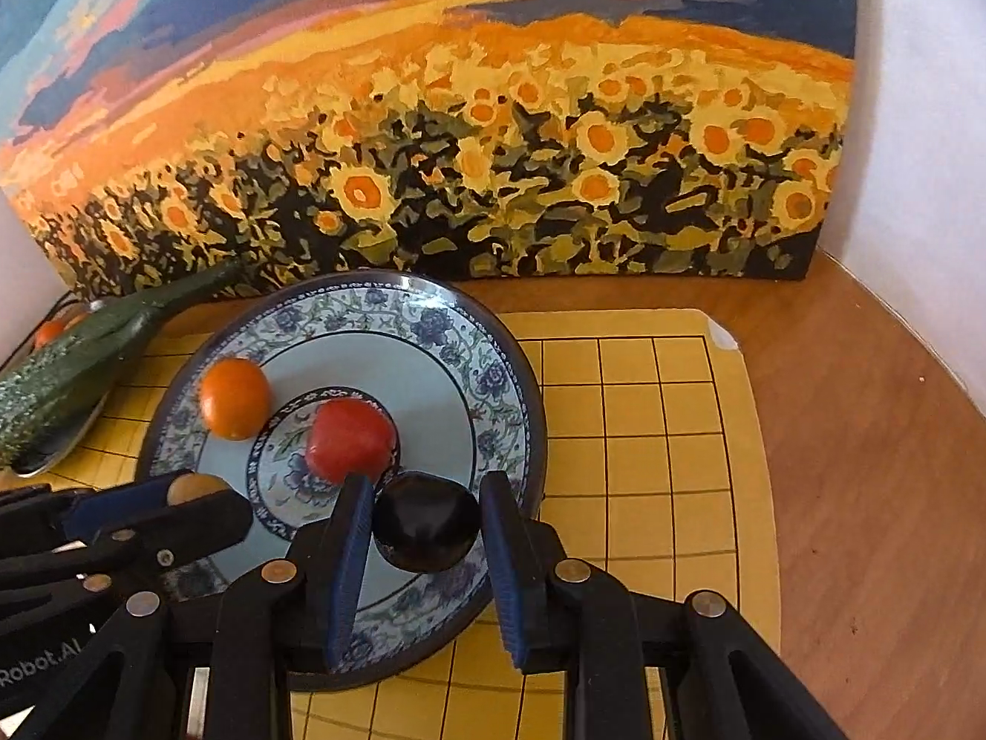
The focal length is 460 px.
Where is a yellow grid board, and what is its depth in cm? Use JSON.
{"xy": [656, 490], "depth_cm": 14.0}
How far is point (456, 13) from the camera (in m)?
0.123
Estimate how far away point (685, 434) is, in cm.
14.8
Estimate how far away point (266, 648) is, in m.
0.058
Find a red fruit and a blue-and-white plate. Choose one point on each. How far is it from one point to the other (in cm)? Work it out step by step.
Red fruit: pixel (351, 437), depth ~ 14.7 cm
Blue-and-white plate: pixel (413, 346), depth ~ 19.2 cm
Gap across the image ~ 3.7 cm
Depth gap = 19.2 - 14.7 = 4.5 cm
Total distance = sqrt(gap across the image**2 + depth gap**2) = sqrt(3.7**2 + 4.5**2) = 5.8 cm
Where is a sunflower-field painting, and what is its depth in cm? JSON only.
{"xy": [298, 74], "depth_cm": 14.8}
